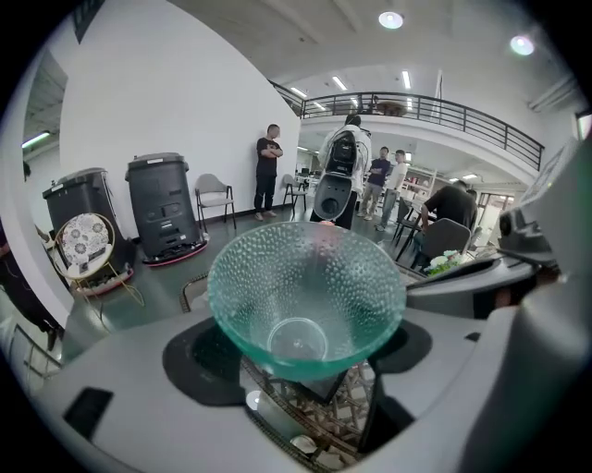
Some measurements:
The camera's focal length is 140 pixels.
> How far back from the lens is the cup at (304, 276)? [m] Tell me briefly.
It's 0.10 m away.
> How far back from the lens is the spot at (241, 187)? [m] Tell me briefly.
It's 2.26 m away.
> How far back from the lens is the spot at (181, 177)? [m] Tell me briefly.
It's 1.02 m away.
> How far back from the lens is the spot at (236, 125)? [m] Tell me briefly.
It's 1.76 m away.
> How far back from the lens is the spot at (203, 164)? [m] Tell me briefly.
It's 1.65 m away.
